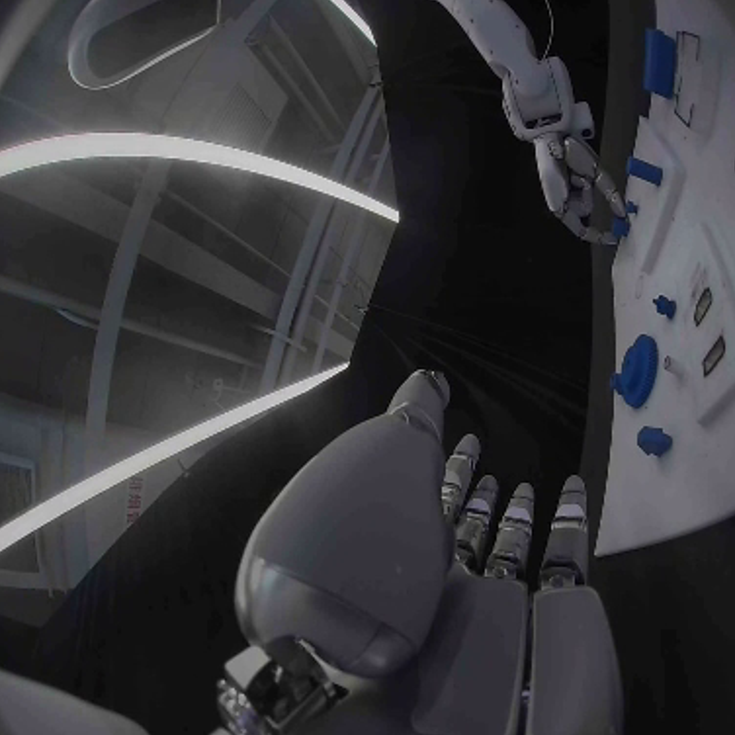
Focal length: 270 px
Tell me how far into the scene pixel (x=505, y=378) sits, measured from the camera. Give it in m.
approximately 1.01 meters
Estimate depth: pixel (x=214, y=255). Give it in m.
approximately 1.98 meters
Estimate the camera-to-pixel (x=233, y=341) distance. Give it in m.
approximately 2.25 meters
